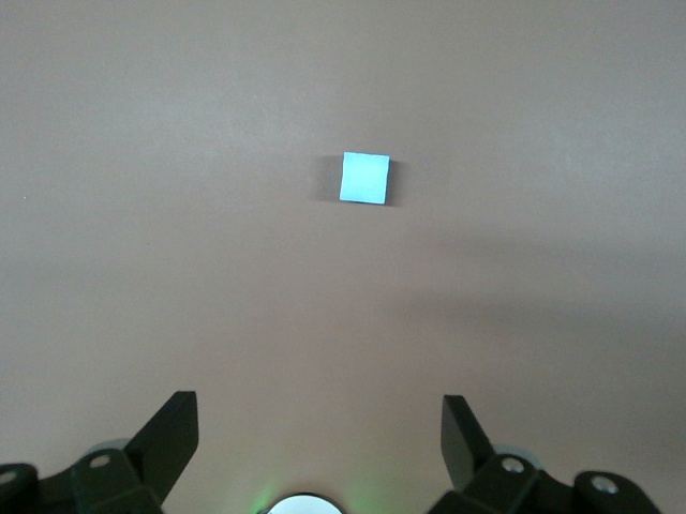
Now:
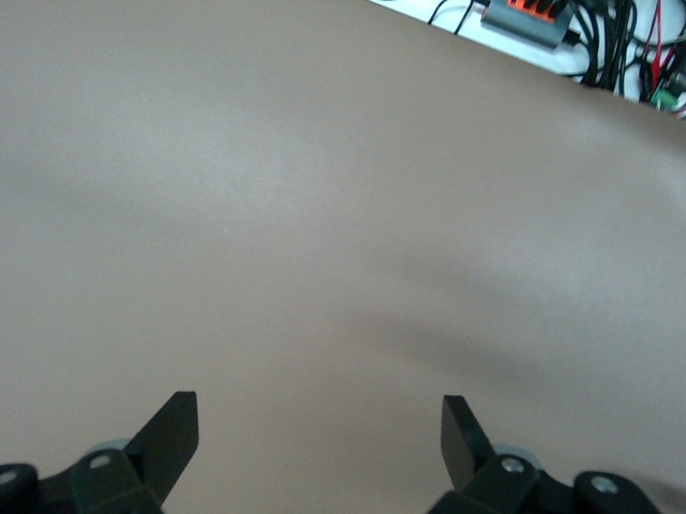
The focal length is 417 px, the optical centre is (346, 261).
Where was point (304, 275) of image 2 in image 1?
[332, 116]
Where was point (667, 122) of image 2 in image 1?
out of view
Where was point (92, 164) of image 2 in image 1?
[129, 71]
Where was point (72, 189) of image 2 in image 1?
[119, 98]
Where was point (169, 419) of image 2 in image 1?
on the gripper
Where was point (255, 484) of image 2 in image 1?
[338, 310]
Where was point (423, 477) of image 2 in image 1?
[480, 267]
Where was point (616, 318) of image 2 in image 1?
[623, 76]
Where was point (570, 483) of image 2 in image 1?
on the gripper
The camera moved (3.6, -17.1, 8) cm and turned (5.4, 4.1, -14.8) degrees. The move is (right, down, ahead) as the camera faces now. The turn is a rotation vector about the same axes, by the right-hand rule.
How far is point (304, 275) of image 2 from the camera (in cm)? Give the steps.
In image 1: (332, 116)
Lens distortion: small
Corrected for the turn = (332, 116) rotated by (-5.4, -4.1, 14.8) degrees = (335, 156)
Parallax in y = 156 − 275 = -119 px
Pixels from centre = 156 − 261 = -105 px
Depth = (focal length × move down − pixels from centre × move ahead) ÷ parallax = (417 × (-17.1) − (-105) × 8) ÷ (-119) = (-7130.7 − (-840)) ÷ (-119) = -6290.7 ÷ (-119) = 52.9 cm
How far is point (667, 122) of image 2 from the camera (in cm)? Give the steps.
In image 1: out of view, so can't triangulate
Depth ≈ 50.6 cm
